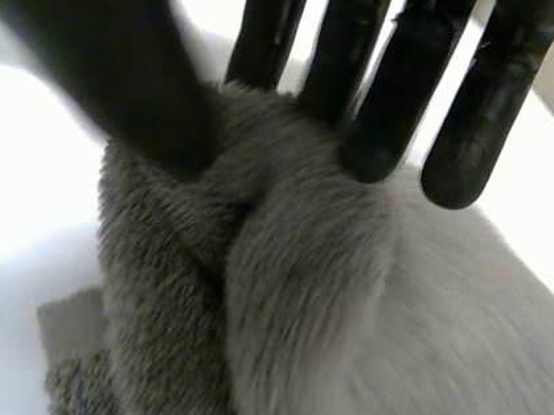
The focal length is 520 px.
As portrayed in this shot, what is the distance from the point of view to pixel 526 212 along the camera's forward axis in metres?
0.485

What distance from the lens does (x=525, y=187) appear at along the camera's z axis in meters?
0.514

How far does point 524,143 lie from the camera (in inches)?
22.75

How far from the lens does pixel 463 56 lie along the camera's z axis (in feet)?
2.147

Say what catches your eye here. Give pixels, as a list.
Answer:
- towel (406, 385)

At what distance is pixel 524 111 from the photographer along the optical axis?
2.143ft

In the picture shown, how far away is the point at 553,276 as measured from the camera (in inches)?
17.42

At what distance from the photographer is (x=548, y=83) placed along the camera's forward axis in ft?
2.421

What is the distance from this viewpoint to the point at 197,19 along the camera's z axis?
1.652 feet
